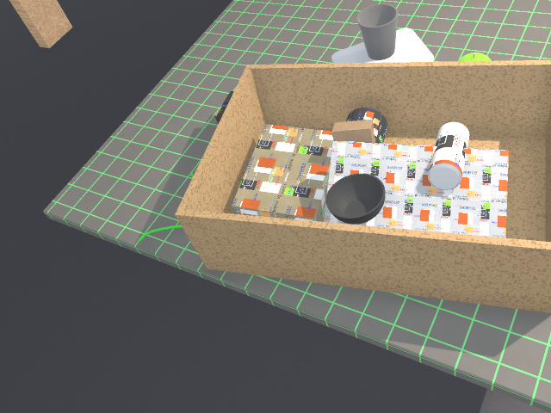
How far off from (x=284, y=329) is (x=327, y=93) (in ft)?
3.292

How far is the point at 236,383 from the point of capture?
1821mm

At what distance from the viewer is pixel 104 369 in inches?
77.59

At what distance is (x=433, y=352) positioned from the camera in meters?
0.860

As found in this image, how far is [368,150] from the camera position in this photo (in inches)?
37.47

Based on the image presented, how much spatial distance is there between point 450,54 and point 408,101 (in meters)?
0.278

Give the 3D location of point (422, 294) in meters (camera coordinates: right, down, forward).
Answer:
(0.243, 0.146, 0.919)

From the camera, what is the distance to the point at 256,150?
1116 mm

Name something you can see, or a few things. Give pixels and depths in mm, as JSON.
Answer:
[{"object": "cup", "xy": [380, 35], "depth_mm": 1120}, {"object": "box", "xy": [287, 175], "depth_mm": 1066}, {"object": "bowl", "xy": [355, 198], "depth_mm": 933}, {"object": "can", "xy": [448, 156], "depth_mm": 893}]

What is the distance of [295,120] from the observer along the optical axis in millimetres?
1238

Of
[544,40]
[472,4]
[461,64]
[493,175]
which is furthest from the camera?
[472,4]

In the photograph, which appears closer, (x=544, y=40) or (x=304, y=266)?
(x=304, y=266)

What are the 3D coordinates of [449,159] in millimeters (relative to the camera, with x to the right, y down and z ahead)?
(279, -75, 886)

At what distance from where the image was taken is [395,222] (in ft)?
2.999

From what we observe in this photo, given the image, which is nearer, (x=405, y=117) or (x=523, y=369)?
(x=523, y=369)

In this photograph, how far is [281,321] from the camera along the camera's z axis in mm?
1925

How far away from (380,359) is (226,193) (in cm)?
94.1

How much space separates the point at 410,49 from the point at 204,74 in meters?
0.562
